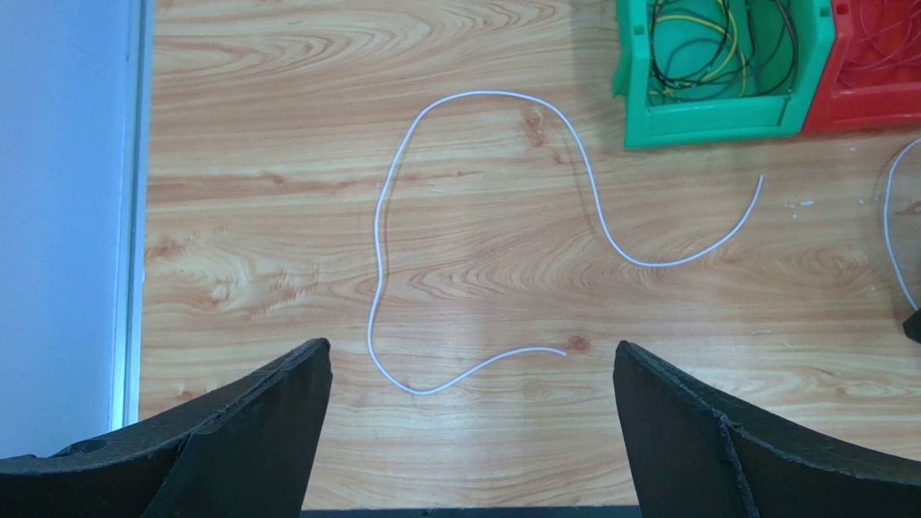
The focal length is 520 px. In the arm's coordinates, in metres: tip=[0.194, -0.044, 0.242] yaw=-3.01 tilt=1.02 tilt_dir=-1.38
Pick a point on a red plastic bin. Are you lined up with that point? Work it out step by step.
Red plastic bin: at (892, 66)
Spot straight below the gripper: (504, 363)
Gap right in the image ~ 0.288 m
Gap up in the image ~ 0.221 m
Image right, in the arm's axes = (cos(yaw), sin(yaw)) = (cos(-3.01), sin(-3.01)) = (-0.991, -0.131)
Image up, in the arm's axes = (-sin(yaw), cos(yaw)) = (0.131, -0.991)
Move = gap right * image right + gap up * image up = 0.288 * (-0.991, -0.131) + 0.221 * (0.131, -0.991) = (-0.256, -0.257) m
New position = tip + move = (0.194, -0.044) + (-0.256, -0.257) = (-0.062, -0.301) m
Length of the move = sqrt((-0.256)**2 + (-0.257)**2) = 0.363 m
Lined up (within 0.02 m)? 0.363 >= 0.02, so no
